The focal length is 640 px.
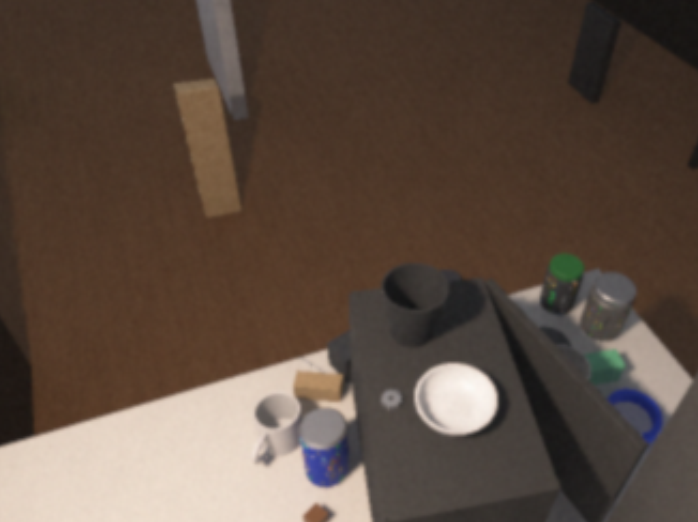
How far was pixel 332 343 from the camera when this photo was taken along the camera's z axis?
42.66 inches

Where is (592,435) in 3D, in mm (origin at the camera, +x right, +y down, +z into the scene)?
(322, 235, 804)

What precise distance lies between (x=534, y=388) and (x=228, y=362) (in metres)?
1.47

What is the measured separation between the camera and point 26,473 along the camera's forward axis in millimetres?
1010

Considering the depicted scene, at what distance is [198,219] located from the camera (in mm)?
2733

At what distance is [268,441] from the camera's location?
979 mm

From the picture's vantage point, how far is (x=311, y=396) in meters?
1.07

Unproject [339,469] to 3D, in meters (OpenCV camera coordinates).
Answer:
(-0.012, 0.304, 0.934)

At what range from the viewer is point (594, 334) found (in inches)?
44.42

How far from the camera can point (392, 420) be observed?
0.77 meters

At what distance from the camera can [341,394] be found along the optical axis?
1075 mm
